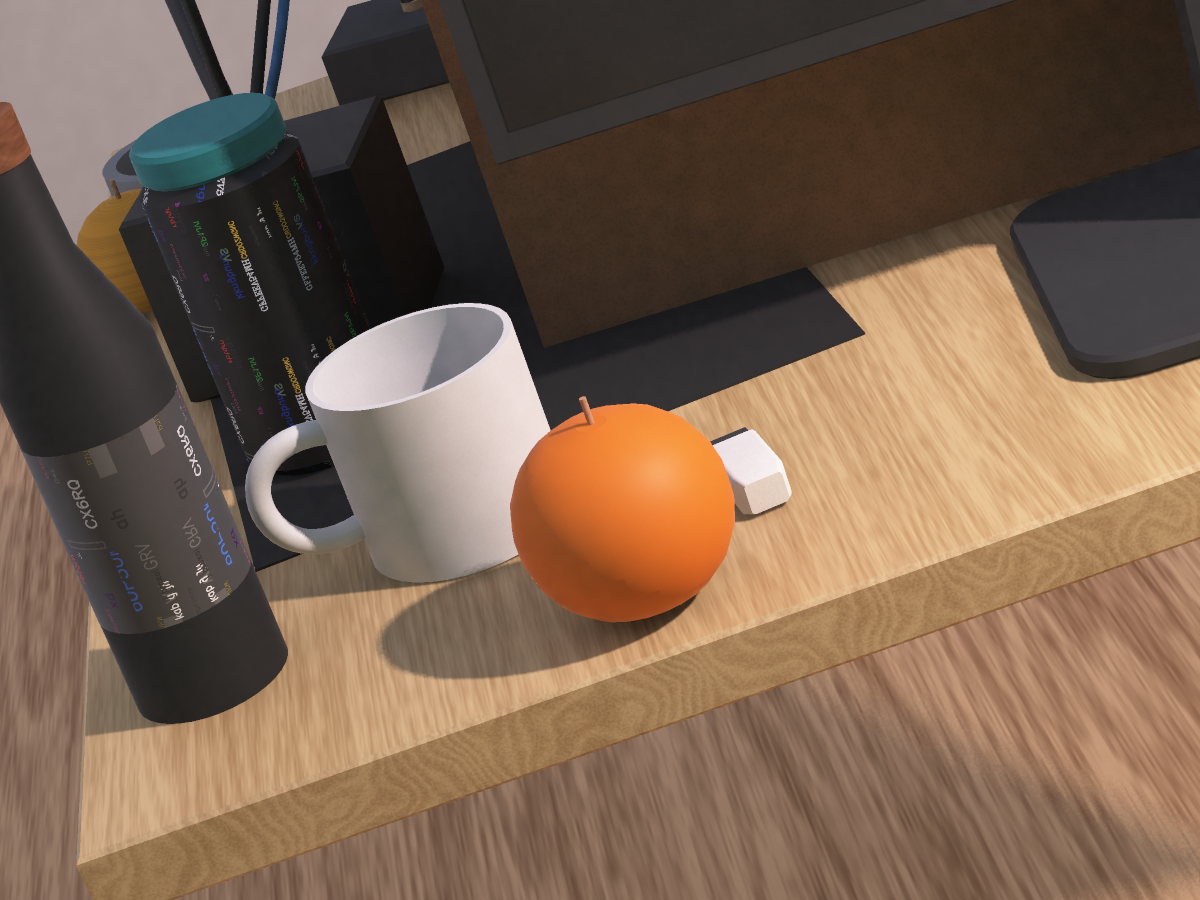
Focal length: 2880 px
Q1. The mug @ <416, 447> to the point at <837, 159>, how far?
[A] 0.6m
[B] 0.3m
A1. [B]

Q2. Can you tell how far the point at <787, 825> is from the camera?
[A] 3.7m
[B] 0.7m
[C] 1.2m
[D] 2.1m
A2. [D]

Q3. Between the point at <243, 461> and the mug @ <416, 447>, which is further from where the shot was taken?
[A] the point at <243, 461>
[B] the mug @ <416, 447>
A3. [A]

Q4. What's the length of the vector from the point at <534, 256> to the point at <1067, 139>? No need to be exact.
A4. 0.2m.

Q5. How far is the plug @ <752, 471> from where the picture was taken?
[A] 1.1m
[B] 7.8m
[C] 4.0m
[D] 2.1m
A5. [A]

